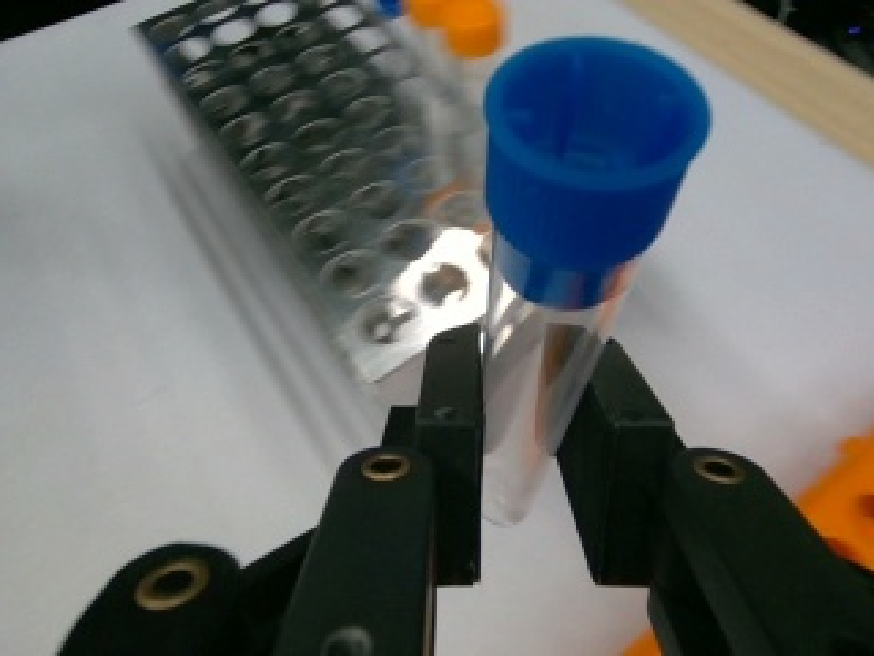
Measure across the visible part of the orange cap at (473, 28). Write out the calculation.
True size ≈ 1.8 cm
Edges: (446, 28), (501, 28)
Apparent size = 501 - 446 = 55 px
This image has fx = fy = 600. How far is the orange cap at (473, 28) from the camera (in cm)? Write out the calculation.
Depth = focal length * true size / apparent size = 600 * 1.8 / 55 = 19.6 cm
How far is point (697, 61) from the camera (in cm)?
37.3
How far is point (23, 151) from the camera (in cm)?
35.9
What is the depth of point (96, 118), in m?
0.37
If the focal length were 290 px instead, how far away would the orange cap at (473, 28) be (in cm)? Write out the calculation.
Depth = focal length * true size / apparent size = 290 * 1.8 / 55 = 9.5 cm
